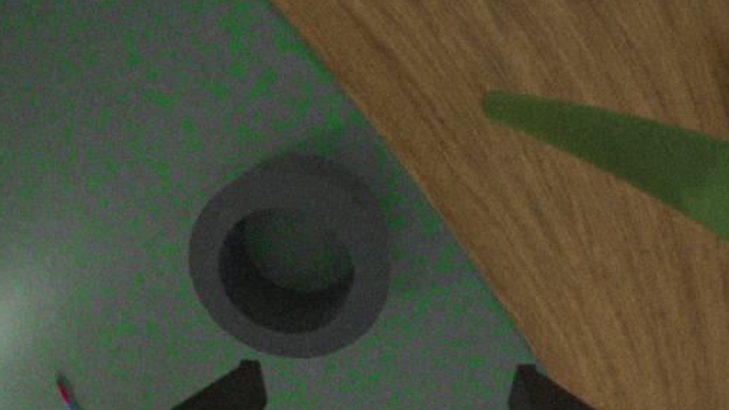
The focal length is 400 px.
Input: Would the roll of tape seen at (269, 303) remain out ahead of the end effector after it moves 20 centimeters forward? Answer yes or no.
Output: no
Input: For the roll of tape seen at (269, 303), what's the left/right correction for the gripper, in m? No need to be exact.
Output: That's 0.08 meters left.
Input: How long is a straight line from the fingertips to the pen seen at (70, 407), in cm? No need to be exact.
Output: It's 43 centimeters.
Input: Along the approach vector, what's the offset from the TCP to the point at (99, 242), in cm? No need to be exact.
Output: About 14 centimeters.
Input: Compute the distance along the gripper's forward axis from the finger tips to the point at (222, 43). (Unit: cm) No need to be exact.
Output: 14 centimeters in the pointing direction.
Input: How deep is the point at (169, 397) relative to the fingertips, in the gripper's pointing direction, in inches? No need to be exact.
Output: Something like 6 inches.
